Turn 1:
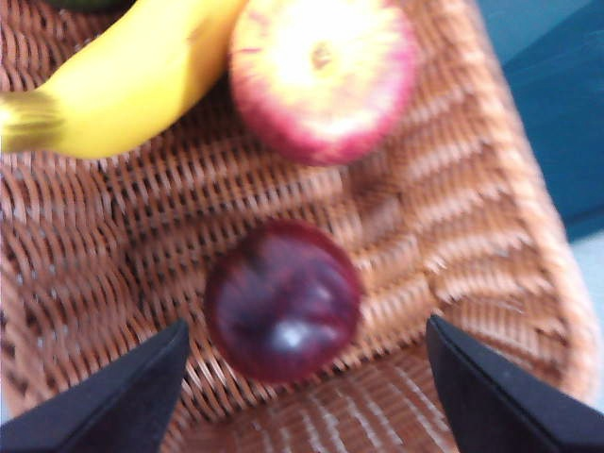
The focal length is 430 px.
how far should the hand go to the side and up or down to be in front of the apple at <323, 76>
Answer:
Relative to where the gripper currently aims, the apple at <323, 76> lies 0.4 centimeters right and 6.8 centimeters up.
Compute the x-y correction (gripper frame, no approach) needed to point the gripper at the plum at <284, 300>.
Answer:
The planar move that aligns the end effector with the plum at <284, 300> is 0.9 centimeters left and 0.1 centimeters up.
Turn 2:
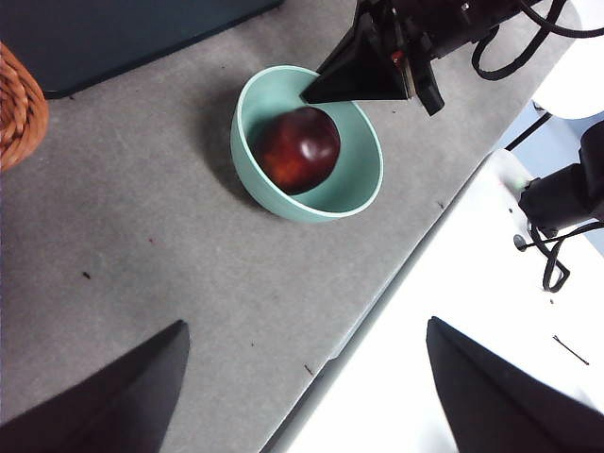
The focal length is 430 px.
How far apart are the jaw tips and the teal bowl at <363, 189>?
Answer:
From the end effector fingertips to the teal bowl at <363, 189> it is 20.9 centimeters.
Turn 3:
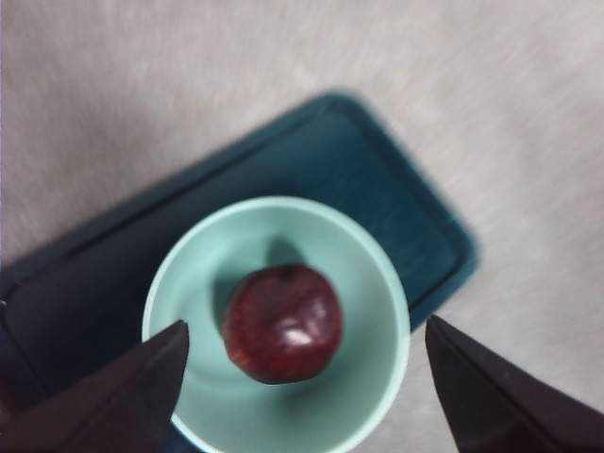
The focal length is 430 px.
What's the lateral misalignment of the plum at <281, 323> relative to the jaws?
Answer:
Relative to the jaws, the side-to-side position of the plum at <281, 323> is 1.4 centimeters left.
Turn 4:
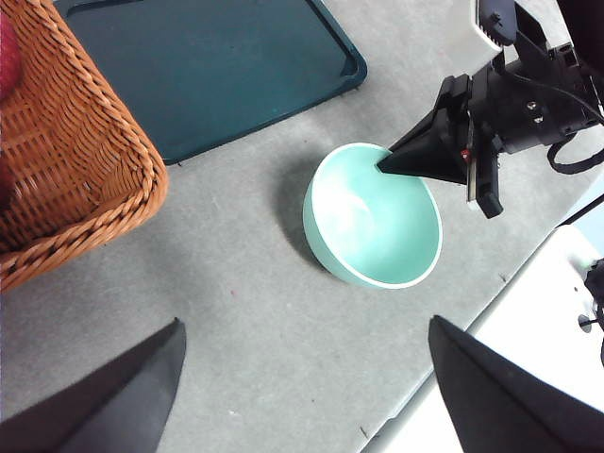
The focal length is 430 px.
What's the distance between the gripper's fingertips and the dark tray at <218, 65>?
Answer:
Measured from the fingertips, the dark tray at <218, 65> is 32.9 centimeters away.
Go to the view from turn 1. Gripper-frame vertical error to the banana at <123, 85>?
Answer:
From the hand camera's perspective, the banana at <123, 85> is offset from the gripper centerline by 6.5 centimeters up.
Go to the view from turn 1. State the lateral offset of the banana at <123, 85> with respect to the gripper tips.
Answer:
The arm's lateral step to align the jaws with the banana at <123, 85> is 6.4 centimeters left.
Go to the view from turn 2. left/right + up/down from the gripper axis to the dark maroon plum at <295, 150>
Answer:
You point straight at the dark maroon plum at <295, 150> after moving 1.1 centimeters left and 1.7 centimeters up.
